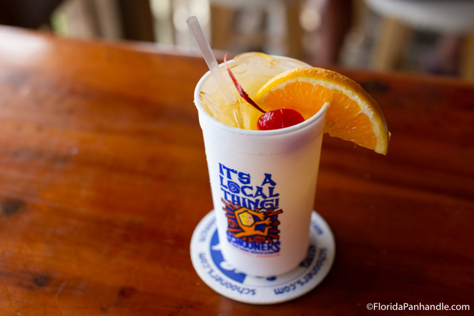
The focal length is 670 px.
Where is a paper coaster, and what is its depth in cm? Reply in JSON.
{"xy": [261, 285], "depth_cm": 50.0}
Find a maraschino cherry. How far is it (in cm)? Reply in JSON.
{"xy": [268, 115], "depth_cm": 43.2}
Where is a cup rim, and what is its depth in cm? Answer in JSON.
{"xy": [250, 131], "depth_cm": 41.7}
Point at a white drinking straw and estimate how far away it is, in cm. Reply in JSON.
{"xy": [210, 59], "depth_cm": 44.2}
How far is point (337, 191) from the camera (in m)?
0.581
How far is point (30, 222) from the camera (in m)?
0.558
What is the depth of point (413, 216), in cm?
55.4
